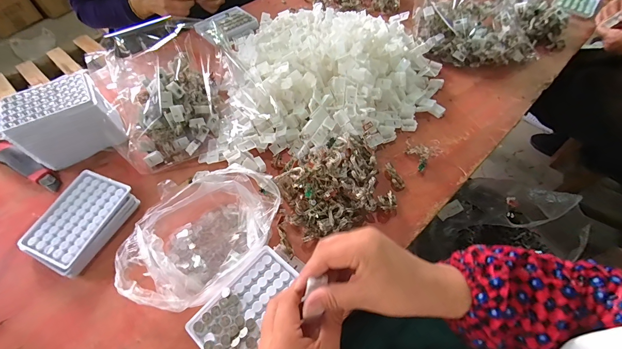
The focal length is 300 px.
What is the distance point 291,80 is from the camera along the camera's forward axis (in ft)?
1.70

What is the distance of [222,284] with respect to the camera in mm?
360

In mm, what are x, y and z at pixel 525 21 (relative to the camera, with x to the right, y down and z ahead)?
(487, -348, 680)

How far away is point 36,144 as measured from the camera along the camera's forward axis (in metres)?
0.46

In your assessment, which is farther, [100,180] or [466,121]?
[466,121]

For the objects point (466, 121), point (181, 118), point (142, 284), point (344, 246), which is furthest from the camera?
point (466, 121)

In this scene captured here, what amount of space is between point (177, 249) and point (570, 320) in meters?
0.45

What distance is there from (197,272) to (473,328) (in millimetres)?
326

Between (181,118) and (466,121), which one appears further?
(466,121)

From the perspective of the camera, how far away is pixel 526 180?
113.2 centimetres

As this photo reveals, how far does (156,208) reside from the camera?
40.5 cm

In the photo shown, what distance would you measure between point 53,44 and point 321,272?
7.137 ft

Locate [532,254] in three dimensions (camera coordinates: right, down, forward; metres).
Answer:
(0.214, 0.078, 0.288)

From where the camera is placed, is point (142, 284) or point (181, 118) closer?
point (142, 284)

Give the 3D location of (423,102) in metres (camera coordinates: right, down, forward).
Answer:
(0.215, -0.136, 0.568)

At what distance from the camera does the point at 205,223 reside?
0.44 metres

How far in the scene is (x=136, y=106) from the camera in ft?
1.63

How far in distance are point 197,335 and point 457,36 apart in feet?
2.26

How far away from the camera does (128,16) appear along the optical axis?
0.77 meters

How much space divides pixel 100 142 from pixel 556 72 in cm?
89.8

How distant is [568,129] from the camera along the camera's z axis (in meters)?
0.80

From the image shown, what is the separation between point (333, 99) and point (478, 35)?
0.34 metres

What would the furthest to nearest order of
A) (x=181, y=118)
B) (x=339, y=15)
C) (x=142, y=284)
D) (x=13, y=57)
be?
(x=13, y=57) > (x=339, y=15) > (x=181, y=118) > (x=142, y=284)
